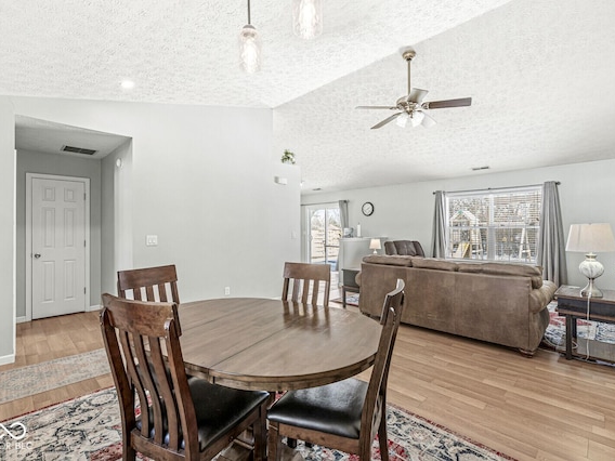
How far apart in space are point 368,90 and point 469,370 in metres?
3.56

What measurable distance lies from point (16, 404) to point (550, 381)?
399cm

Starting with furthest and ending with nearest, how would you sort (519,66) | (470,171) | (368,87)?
(470,171)
(368,87)
(519,66)

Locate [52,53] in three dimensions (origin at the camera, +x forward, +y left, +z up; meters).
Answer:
(2.39, 1.87, 1.30)

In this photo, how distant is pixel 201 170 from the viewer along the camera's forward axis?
4.13 meters

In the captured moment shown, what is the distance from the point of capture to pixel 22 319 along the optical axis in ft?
14.1

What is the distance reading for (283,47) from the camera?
2.83 m

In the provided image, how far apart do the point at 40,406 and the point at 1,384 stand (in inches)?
25.0

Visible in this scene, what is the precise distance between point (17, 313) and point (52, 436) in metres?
3.30

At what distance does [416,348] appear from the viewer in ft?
10.6

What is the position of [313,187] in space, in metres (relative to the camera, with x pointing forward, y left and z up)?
(8.96, -0.18, 1.20)

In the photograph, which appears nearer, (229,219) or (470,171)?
(229,219)

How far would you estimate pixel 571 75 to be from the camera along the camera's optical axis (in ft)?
11.7

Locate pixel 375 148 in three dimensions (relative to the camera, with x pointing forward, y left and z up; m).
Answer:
(6.10, -1.31, 1.57)

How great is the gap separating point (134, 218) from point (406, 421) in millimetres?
3330

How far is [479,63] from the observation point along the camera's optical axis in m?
3.62

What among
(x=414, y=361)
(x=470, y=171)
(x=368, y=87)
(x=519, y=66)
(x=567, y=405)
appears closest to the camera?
(x=567, y=405)

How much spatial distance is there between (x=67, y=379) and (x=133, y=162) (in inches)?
87.3

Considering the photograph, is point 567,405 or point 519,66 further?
point 519,66

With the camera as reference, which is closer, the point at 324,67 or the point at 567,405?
the point at 567,405

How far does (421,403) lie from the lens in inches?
88.2

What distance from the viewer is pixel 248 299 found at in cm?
227

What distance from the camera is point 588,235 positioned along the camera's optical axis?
9.60 feet
